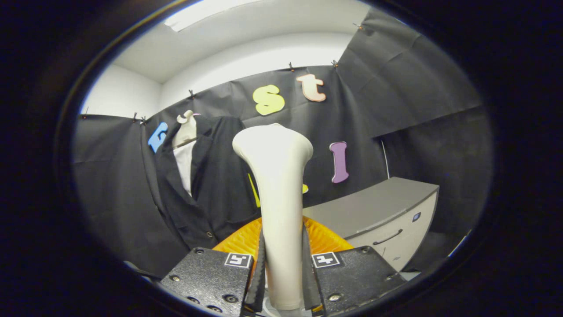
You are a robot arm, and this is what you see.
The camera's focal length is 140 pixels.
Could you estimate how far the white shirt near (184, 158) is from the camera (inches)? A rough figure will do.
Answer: 15 in
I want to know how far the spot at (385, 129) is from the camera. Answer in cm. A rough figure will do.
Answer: 64 cm
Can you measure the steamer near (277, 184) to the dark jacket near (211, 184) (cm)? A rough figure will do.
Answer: 31 cm
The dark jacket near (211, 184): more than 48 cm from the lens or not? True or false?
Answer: false
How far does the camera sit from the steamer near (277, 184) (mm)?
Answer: 121 mm
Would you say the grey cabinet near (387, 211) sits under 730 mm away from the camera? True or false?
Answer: true
